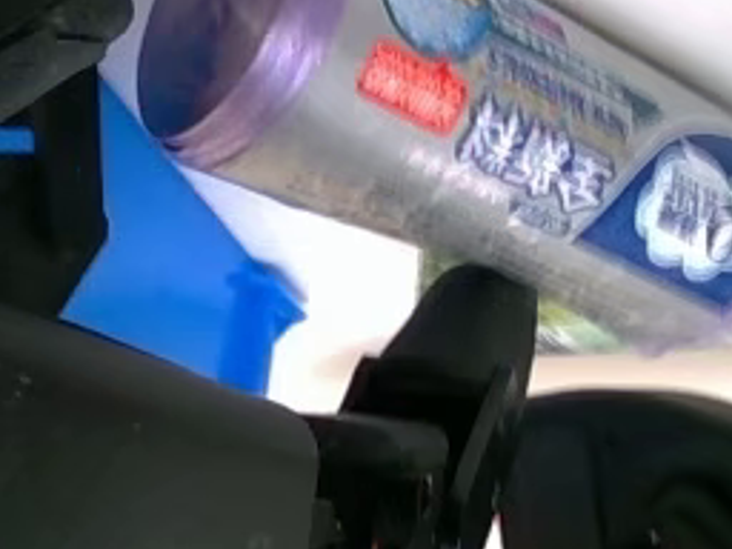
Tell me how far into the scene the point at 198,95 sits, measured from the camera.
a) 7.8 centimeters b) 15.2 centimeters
b) 15.2 centimeters
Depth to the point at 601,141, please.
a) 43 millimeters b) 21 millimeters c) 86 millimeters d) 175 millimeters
d) 175 millimeters
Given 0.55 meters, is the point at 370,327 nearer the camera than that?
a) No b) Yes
b) Yes
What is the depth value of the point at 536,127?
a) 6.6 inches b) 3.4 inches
a) 6.6 inches
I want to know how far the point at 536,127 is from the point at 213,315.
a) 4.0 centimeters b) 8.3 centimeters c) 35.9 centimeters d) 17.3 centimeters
d) 17.3 centimeters
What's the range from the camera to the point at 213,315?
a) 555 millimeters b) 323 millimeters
b) 323 millimeters
